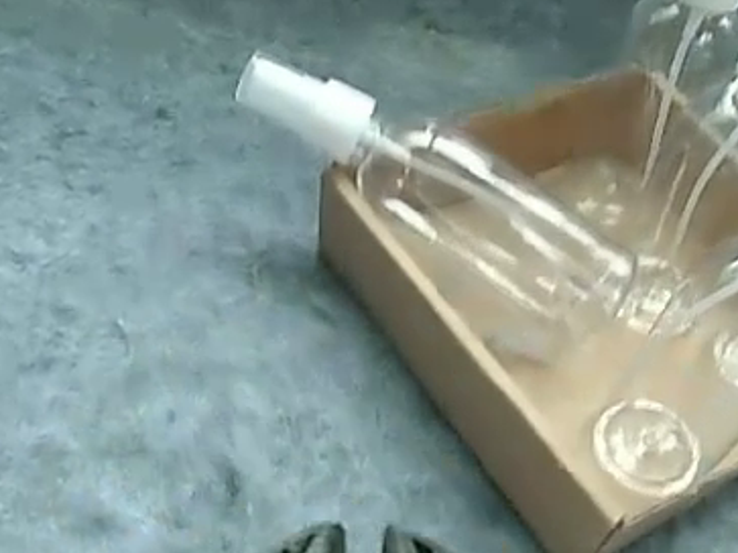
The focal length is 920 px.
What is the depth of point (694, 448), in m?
0.314
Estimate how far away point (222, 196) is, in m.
0.341
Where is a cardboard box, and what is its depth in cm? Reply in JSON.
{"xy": [523, 415], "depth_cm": 25.8}
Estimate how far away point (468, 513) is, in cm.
28.5
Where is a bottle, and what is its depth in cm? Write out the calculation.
Position in the image: (519, 267)
Edges: (248, 67), (598, 329)
Apparent size = √((598 - 248)² + (329 - 67)²) = 437 px
Physical size ≈ 15.0 cm
Distance = focal length × physical size / apparent size = 920 × 15.0 / 437 = 31.6 cm
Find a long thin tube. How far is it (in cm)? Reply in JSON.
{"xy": [696, 17], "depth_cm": 29.7}
